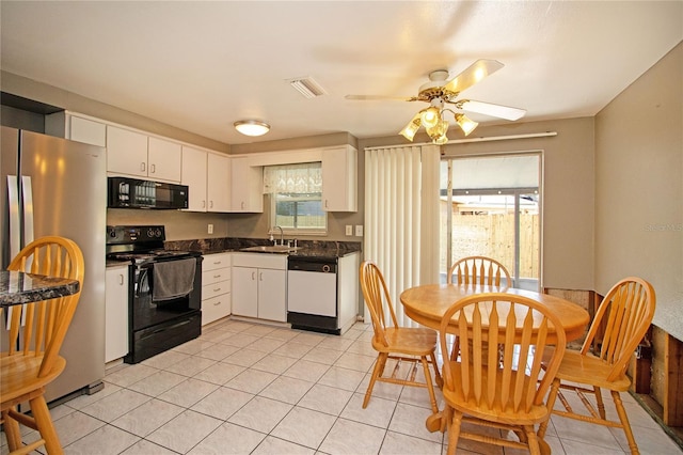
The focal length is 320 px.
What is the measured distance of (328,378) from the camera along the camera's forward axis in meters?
2.46

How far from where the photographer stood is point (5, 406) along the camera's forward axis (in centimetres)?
114

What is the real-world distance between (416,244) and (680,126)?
7.22ft

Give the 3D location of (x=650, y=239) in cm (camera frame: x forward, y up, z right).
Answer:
(211, -8, 207)

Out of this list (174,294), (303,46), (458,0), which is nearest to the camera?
(458,0)

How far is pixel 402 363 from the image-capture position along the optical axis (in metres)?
2.74

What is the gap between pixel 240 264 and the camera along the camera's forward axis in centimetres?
377

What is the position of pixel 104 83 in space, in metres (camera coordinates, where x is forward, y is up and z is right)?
(2.41, 1.10, -1.81)

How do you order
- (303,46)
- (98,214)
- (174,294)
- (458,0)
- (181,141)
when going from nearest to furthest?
(458,0), (303,46), (98,214), (174,294), (181,141)

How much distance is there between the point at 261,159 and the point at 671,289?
12.7 feet

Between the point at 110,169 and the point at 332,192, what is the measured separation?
2.15 m

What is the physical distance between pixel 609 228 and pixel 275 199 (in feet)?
11.9

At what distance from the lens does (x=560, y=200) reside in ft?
10.2

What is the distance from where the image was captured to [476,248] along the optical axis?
5309 millimetres

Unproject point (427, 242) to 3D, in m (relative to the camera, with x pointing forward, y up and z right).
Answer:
(3.47, -0.17, 0.95)

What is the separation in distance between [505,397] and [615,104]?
2.63 metres

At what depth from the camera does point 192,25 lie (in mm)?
1684

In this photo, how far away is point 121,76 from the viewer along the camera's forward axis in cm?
228

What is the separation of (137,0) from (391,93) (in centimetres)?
171

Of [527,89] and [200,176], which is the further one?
[200,176]

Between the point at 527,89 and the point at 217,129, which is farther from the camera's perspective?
the point at 217,129

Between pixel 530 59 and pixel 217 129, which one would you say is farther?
pixel 217 129

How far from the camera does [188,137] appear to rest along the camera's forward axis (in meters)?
3.70
